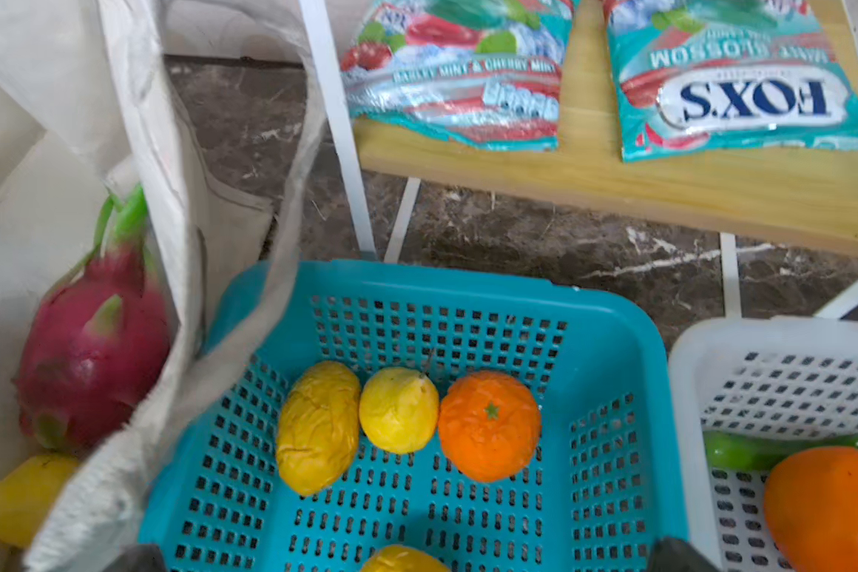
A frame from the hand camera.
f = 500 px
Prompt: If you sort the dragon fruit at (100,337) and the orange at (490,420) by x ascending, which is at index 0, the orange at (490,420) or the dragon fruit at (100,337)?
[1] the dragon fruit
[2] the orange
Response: 1

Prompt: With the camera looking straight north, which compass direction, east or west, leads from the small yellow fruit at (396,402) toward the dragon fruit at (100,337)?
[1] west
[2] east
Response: 1

